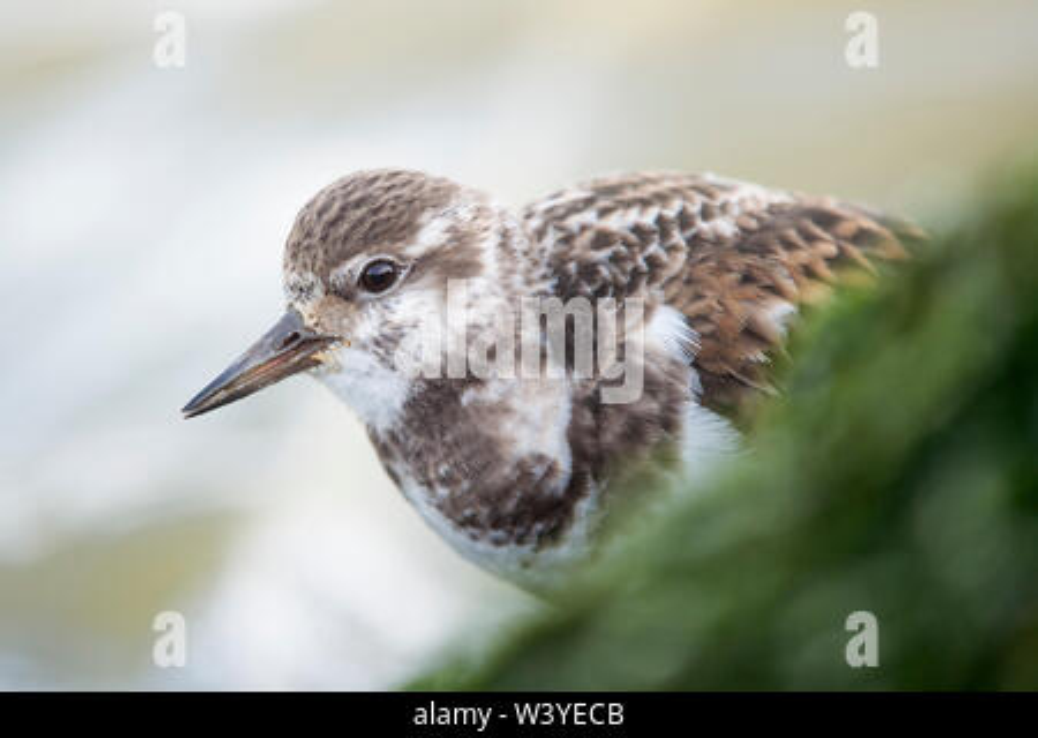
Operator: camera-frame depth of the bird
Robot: The camera sees the bird at a depth of 260 millimeters.
